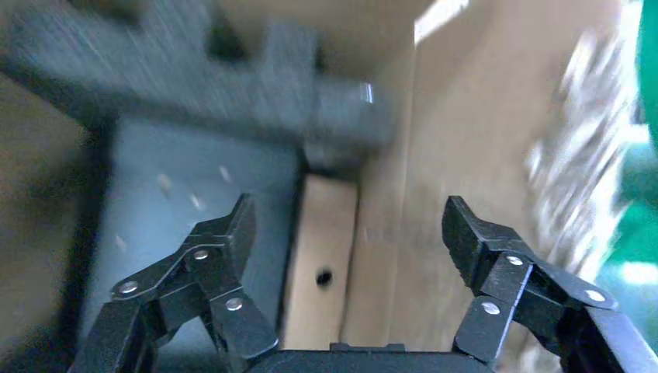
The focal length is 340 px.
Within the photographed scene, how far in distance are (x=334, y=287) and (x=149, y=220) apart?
18.5cm

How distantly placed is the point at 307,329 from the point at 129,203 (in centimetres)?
20.3

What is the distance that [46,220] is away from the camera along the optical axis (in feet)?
0.841

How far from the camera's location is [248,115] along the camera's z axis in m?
0.261

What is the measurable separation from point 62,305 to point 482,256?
1.080 ft

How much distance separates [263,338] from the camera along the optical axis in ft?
0.247

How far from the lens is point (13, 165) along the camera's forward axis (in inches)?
8.81

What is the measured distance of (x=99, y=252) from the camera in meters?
0.293

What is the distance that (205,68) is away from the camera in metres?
0.252

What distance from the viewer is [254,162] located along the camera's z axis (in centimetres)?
32.6

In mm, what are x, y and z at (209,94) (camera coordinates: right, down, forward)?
(-91, -72, 252)

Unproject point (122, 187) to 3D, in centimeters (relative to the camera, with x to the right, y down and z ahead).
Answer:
(-18.5, -0.2, 29.8)

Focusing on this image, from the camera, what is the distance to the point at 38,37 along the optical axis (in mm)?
218

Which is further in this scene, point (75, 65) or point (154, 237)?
point (154, 237)

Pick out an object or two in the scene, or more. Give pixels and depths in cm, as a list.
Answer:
- box (349, 224): 34.2 cm

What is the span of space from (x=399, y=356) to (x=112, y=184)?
12.12 inches
